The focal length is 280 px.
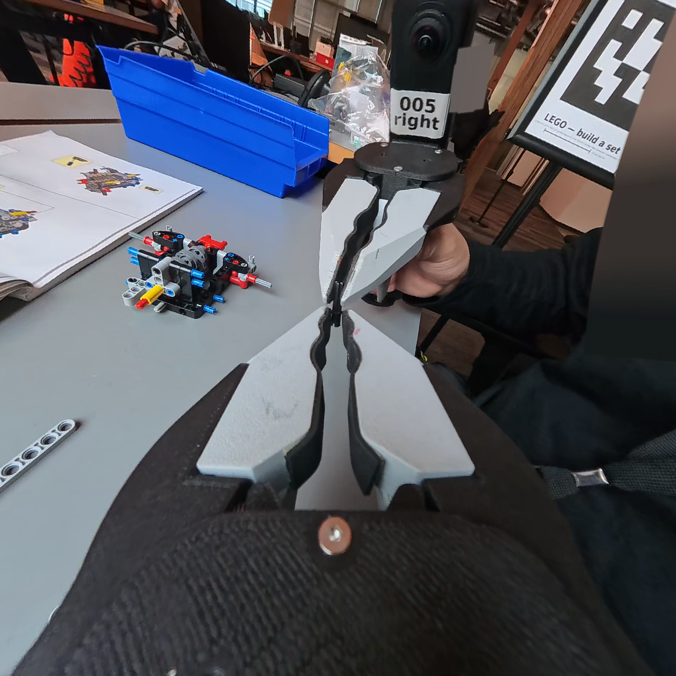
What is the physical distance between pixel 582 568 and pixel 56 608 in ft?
0.555

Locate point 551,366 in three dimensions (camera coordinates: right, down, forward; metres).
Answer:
(0.193, 0.026, 0.257)

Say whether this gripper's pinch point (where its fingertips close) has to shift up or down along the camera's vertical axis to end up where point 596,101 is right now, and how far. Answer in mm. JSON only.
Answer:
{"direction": "up", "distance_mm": 431}

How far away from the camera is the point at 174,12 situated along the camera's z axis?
130.33 inches

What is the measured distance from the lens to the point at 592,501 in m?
0.160

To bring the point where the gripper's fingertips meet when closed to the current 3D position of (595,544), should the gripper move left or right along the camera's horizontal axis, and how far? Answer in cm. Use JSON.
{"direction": "right", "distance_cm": 13.4}

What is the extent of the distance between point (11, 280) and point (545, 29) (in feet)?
13.031

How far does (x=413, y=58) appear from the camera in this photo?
0.166 m

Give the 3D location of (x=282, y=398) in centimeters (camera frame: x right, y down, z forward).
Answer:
(-1.6, 1.8, 8.2)

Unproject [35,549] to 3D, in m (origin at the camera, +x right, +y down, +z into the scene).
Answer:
(-0.125, 0.087, 0.117)

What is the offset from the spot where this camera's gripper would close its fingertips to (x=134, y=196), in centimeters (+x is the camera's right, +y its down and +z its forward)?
(-23.3, -14.7, 17.3)

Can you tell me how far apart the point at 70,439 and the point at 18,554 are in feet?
0.159

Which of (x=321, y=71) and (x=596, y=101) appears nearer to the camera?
(x=596, y=101)

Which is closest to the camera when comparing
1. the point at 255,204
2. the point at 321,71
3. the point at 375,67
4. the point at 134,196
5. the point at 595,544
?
the point at 595,544

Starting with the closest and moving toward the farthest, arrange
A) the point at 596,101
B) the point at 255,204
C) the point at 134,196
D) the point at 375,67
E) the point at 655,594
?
1. the point at 655,594
2. the point at 134,196
3. the point at 255,204
4. the point at 596,101
5. the point at 375,67

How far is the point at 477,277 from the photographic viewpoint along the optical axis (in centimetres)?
32.0

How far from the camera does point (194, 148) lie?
0.435 m

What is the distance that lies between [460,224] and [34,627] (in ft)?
12.331

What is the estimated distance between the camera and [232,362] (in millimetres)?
211

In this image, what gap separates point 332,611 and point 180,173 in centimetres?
52.1

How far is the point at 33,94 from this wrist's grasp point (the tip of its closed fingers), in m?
0.696

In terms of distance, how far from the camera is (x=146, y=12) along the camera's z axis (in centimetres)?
359.0

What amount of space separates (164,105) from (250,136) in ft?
0.422

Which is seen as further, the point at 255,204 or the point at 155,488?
the point at 255,204

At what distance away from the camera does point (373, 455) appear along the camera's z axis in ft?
0.224

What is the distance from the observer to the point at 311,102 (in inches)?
24.67

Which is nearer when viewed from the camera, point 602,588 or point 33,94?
point 602,588
